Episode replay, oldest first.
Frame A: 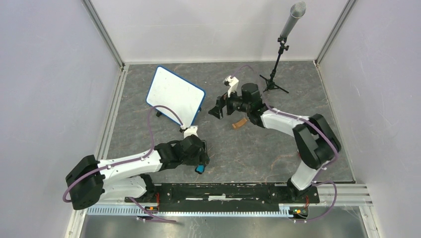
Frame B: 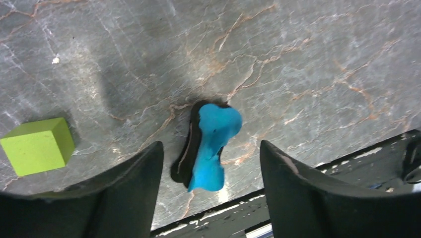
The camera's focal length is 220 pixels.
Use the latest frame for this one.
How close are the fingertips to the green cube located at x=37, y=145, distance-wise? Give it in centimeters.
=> The distance from the fingertips to the green cube located at x=37, y=145 is 10 cm.
